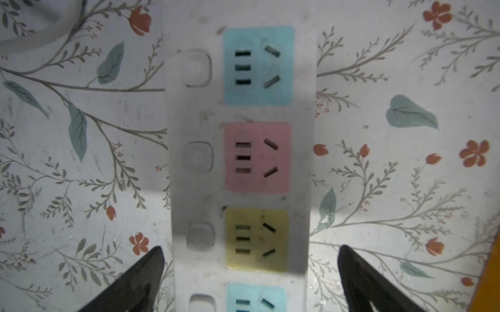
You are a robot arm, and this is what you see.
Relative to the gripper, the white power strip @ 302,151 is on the right.
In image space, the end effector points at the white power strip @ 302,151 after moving up.
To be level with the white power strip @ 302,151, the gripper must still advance 0.015m.
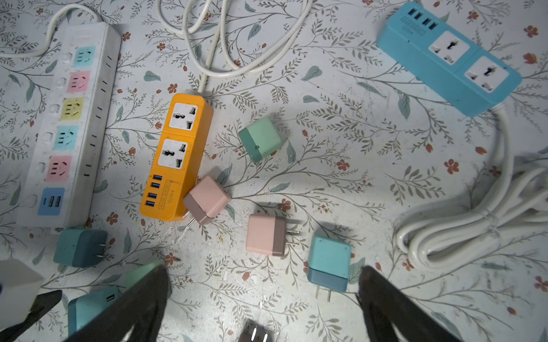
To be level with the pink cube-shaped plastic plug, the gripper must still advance 0.101m.
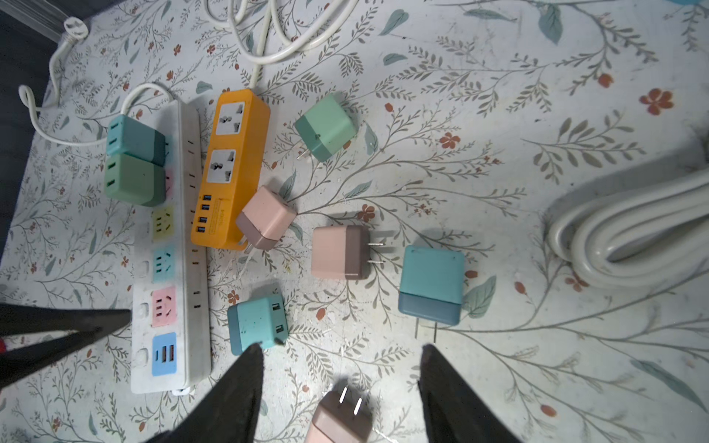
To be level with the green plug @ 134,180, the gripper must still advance 0.180m.
